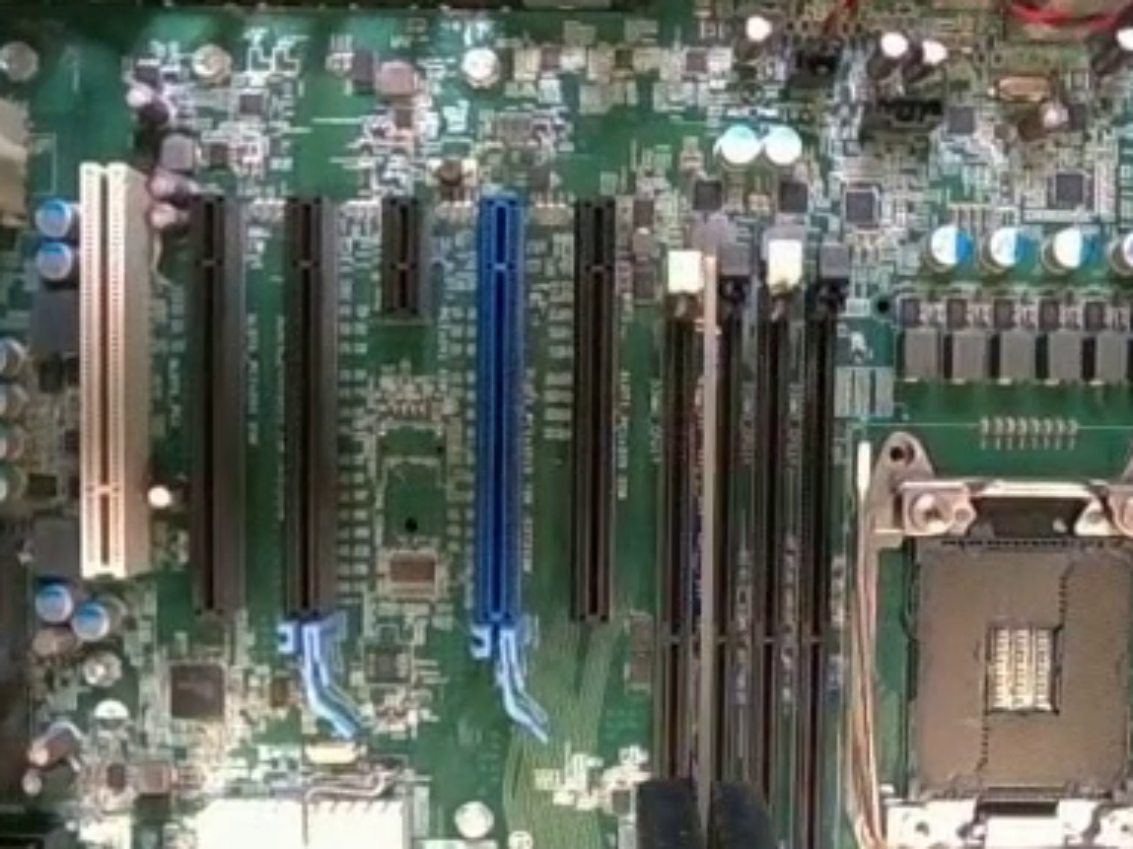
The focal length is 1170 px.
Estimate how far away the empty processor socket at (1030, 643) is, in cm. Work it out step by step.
Physical size ≈ 5.6 cm
Opposite edges: (1030, 542), (1030, 794)
Size in pixels = 794 − 542 = 252 px
Depth = focal length × physical size ÷ size in pixels = 1170 × 5.6 ÷ 252 = 26.0 cm
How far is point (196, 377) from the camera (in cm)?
24.2
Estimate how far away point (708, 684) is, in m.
0.252
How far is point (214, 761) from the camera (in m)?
0.255
